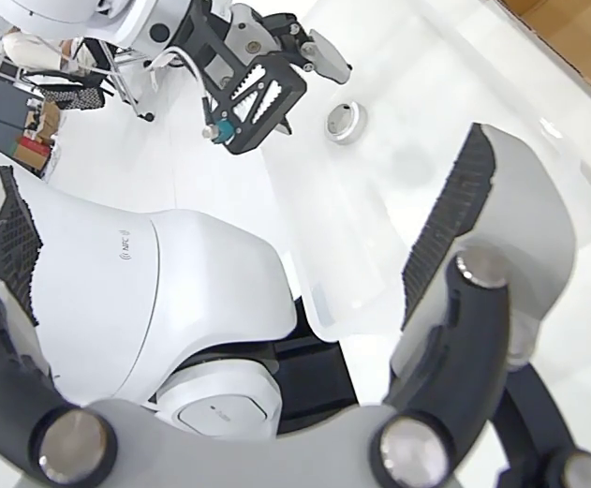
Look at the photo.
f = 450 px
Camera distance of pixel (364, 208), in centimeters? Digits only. 44.8
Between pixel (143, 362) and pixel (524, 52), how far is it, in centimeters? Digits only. 45.7
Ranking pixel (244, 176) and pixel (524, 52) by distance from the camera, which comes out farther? pixel (244, 176)
